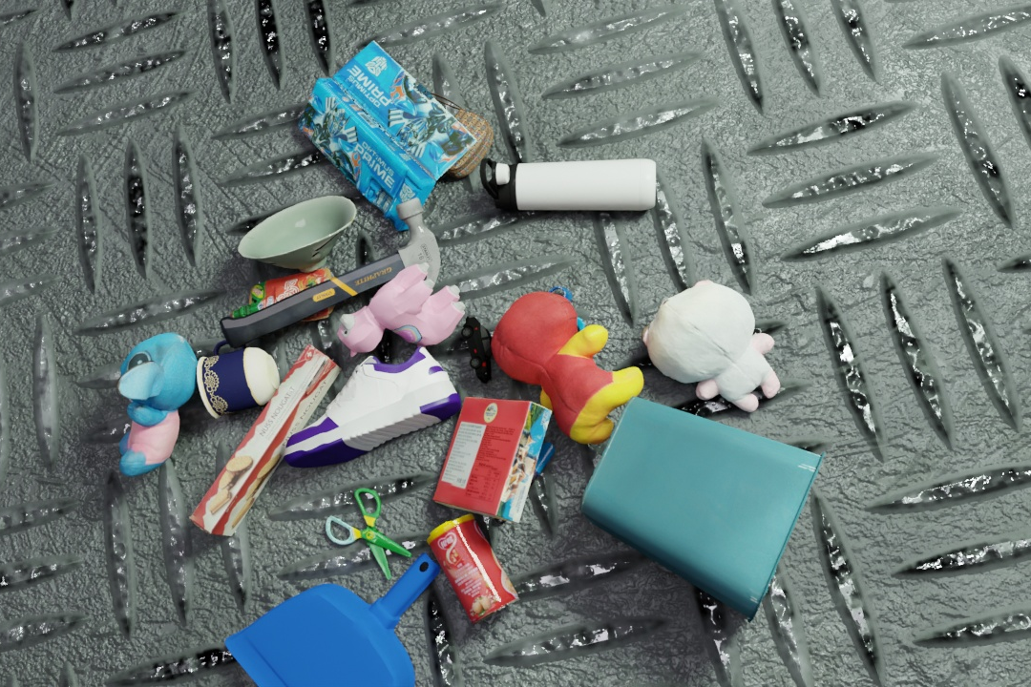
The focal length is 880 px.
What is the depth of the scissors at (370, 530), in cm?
114.5
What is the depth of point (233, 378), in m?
1.156
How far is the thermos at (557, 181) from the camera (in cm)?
118.9
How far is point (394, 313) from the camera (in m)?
1.134
